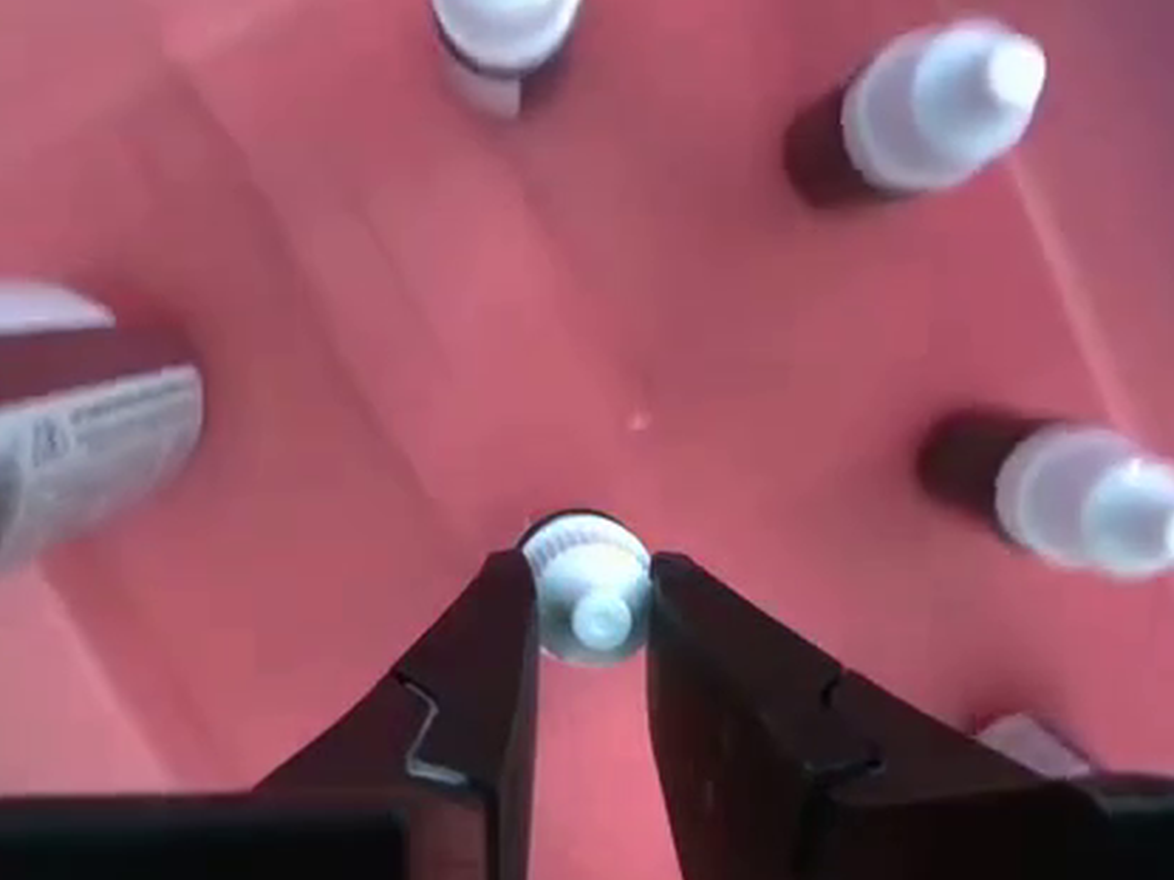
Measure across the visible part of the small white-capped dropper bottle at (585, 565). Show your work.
Actual size ~ 1.8 cm
Edges: (585, 513), (585, 663)
Apparent size = 663 - 513 = 150 px
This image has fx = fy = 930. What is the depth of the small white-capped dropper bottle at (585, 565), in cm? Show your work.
Depth = focal length * actual size / apparent size = 930 * 1.8 / 150 = 11.2 cm
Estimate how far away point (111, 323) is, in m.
0.126
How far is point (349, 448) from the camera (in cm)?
14.9
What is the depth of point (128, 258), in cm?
14.4
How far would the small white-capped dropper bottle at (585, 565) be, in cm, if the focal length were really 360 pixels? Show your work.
Depth = focal length * actual size / apparent size = 360 * 1.8 / 150 = 4.3 cm
